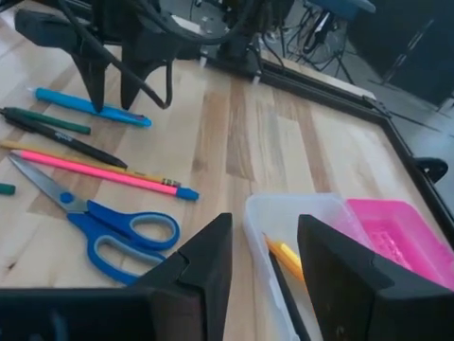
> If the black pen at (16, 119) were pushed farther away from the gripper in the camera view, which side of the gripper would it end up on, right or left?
Left
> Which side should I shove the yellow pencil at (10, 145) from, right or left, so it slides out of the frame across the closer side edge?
Right
